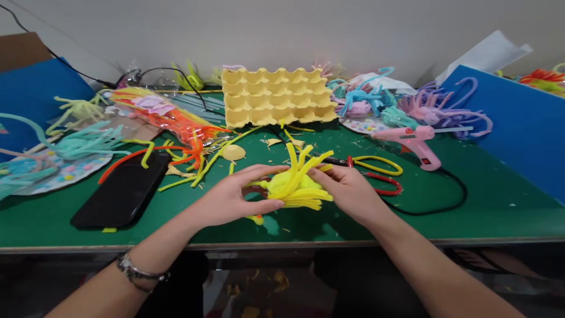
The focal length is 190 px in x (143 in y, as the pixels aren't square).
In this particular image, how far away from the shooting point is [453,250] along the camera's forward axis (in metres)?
0.740

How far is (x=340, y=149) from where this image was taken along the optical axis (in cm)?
40.1

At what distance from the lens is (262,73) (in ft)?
1.482

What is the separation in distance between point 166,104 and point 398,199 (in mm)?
499

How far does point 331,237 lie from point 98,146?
0.441 meters

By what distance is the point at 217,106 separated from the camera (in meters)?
0.503

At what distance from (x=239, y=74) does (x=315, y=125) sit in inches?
10.03

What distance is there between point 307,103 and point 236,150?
237 millimetres

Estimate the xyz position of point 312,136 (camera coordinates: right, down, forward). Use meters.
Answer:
(0.067, -0.068, 0.430)

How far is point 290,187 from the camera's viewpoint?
19.6 cm

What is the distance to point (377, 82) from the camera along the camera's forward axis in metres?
0.457

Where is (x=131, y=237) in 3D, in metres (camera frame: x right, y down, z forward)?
(-0.195, 0.135, 0.241)

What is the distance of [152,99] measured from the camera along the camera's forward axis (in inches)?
15.56

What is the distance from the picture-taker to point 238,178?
0.216 m

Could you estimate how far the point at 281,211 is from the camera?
0.280m

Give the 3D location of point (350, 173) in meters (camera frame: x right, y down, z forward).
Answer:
(0.079, 0.022, 0.231)

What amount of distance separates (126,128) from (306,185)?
1.356 ft

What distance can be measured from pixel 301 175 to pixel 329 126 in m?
0.325
